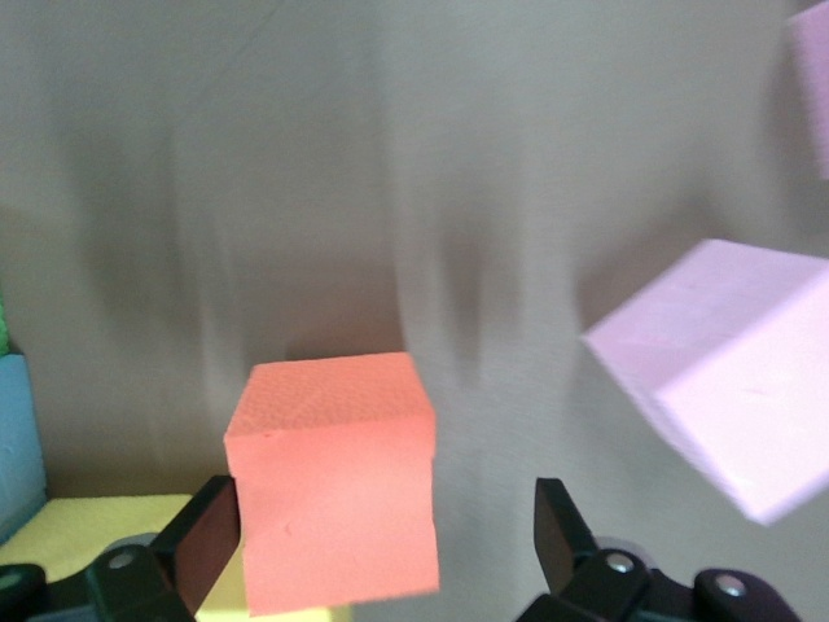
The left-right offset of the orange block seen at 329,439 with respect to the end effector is 1.4 cm to the left.
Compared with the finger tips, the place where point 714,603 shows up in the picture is lower.
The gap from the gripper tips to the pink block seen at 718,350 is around 11.2 cm.
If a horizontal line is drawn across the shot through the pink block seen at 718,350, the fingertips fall below it.
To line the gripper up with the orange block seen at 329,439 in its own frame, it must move 3.0 cm up.
